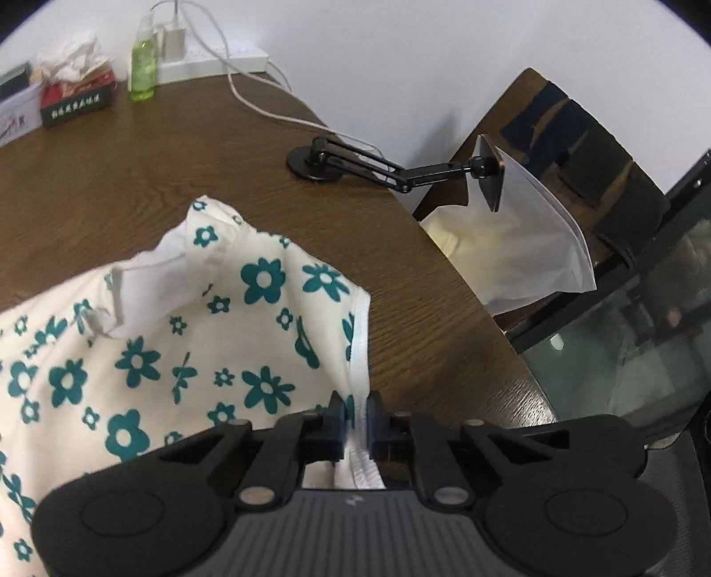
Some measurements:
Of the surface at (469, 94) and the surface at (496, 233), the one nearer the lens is the surface at (496, 233).
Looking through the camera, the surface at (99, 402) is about 143 millimetres away.
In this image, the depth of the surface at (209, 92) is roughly 332 millimetres.
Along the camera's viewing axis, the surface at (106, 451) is 135 millimetres out.
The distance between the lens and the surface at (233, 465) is 74 millimetres.
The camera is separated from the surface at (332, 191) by 297 millimetres.
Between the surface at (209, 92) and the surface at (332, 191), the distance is 252 millimetres.
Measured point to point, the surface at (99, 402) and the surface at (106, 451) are 28 millimetres apart.
